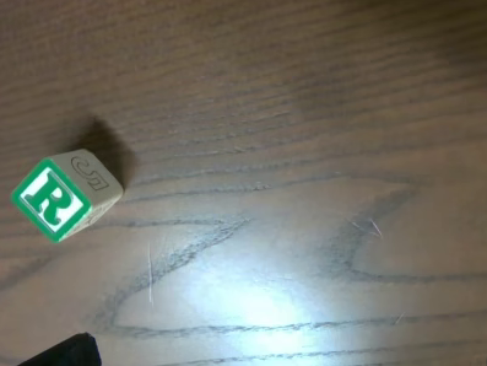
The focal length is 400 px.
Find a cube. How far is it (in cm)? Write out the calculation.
Pixel: (69, 189)
Opposite edges: (35, 224), (98, 161)
Apparent size = sqrt((98 - 35)**2 + (224 - 161)**2) = 89 px
Physical size ~ 4.1 cm
Distance = focal length * physical size / apparent size = 400 * 4.1 / 89 = 18.4 cm
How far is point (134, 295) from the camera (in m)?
0.22
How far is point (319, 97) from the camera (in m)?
0.18
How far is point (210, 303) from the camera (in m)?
0.22
